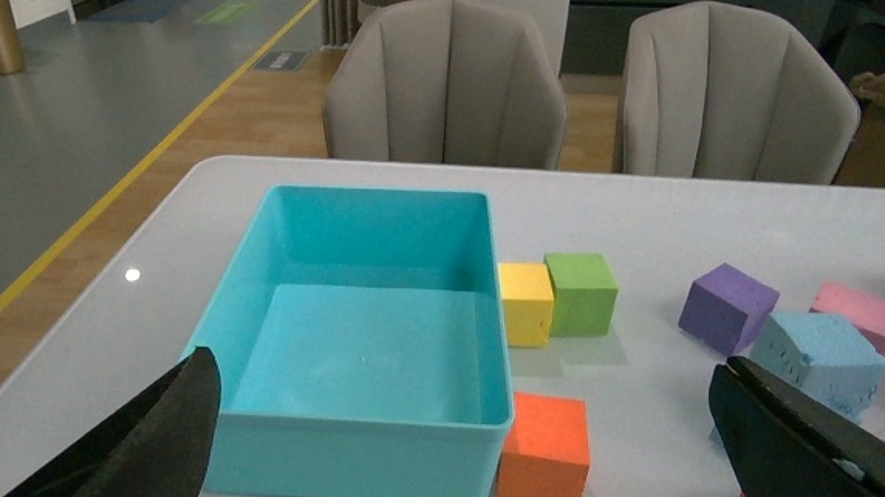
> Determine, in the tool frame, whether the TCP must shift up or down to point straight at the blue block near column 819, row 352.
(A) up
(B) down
B
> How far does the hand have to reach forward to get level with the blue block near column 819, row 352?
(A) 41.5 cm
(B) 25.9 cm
B
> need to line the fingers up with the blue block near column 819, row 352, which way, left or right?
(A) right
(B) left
A
